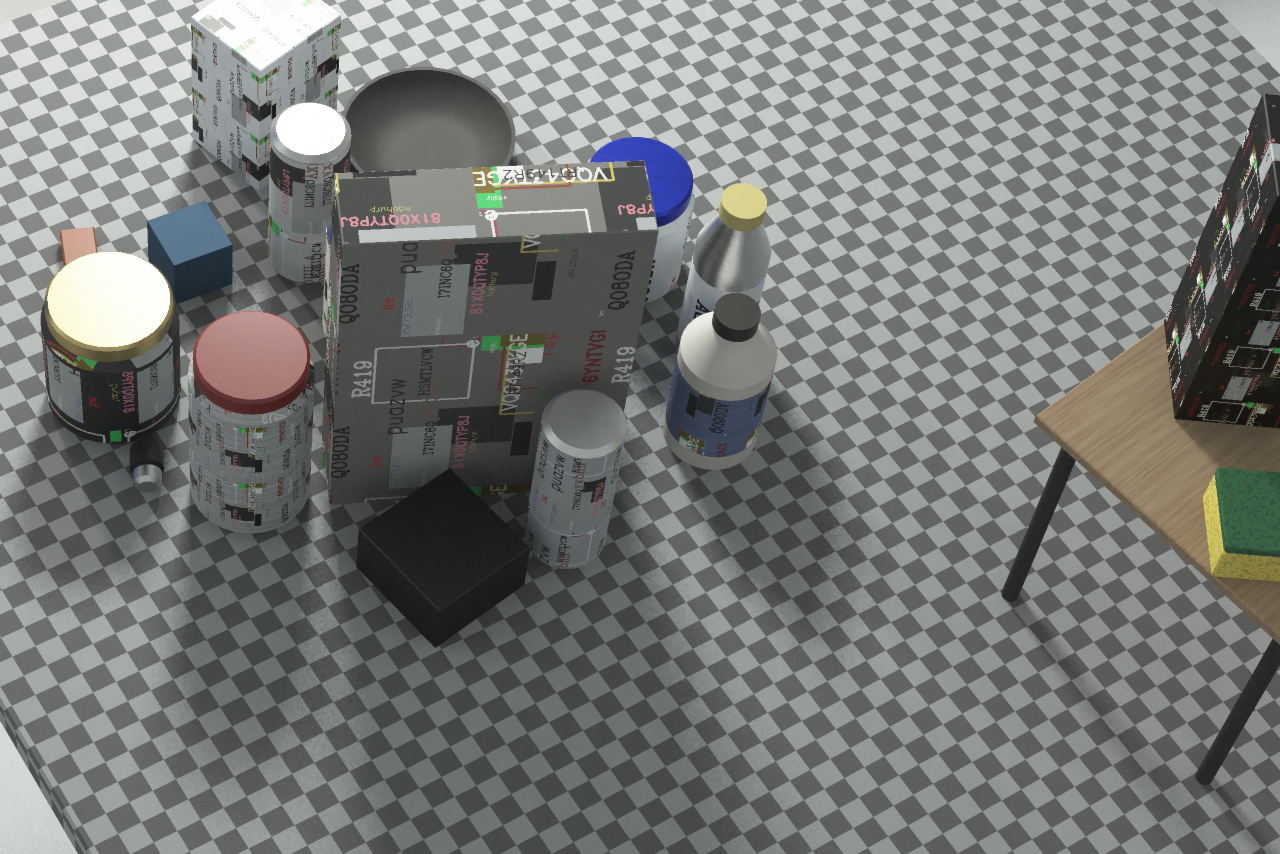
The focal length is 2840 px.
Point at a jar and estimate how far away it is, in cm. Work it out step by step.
Pixel: (250, 421)
Opposite edges: (189, 422), (312, 422)
Size in the image = 312 − 189 = 123 px
True size ≈ 7.5 cm
Distance from the camera = focal length × true size ÷ size in the image = 2840 × 7.5 ÷ 123 = 173.2 cm
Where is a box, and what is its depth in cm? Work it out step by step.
Pixel: (258, 74)
Opposite edges: (192, 95), (337, 95)
Size in the image = 337 − 192 = 145 px
True size ≈ 10.0 cm
Distance from the camera = focal length × true size ÷ size in the image = 2840 × 10.0 ÷ 145 = 195.9 cm
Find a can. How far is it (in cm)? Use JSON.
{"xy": [304, 186], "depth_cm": 187.1}
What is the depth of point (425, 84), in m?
2.055
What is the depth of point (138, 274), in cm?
181.7
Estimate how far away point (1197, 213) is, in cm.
209.3
